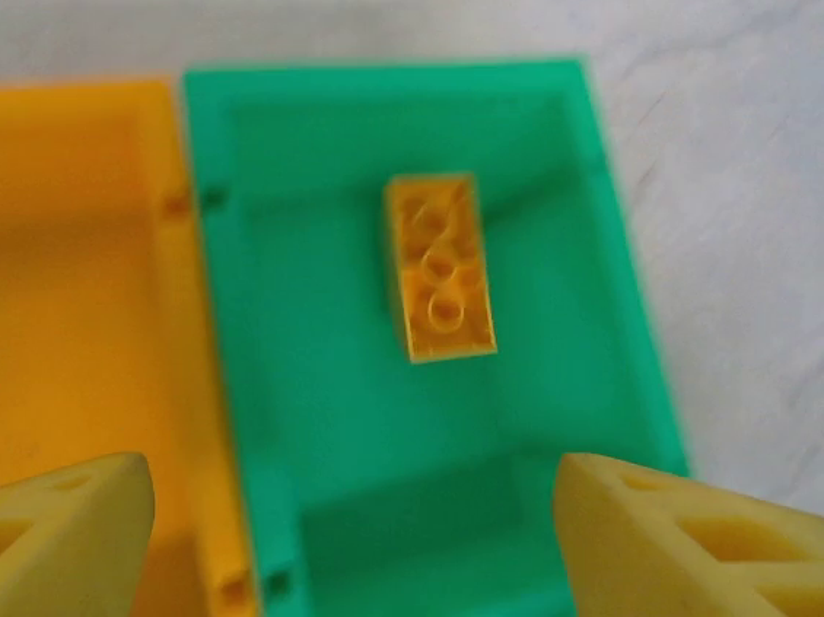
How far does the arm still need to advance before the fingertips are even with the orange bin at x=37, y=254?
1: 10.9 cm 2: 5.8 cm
1
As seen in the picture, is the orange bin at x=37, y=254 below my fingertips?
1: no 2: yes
1
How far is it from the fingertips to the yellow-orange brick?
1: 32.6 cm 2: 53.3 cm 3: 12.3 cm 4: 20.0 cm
3
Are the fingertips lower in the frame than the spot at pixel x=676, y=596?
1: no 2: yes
1
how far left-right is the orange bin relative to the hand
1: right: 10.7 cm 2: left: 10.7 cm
2
